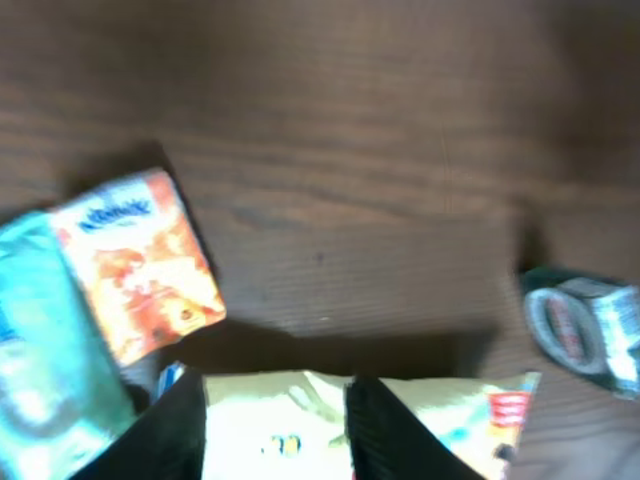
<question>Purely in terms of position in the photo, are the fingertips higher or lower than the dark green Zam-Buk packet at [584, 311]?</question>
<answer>lower</answer>
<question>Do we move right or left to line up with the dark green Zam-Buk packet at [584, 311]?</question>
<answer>right</answer>
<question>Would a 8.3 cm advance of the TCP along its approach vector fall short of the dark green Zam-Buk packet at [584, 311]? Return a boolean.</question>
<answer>true</answer>
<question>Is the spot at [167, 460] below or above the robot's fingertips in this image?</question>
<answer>below</answer>
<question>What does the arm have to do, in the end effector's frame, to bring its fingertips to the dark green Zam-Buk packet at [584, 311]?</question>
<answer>right 17.4 cm, down 6.8 cm, forward 12.7 cm</answer>
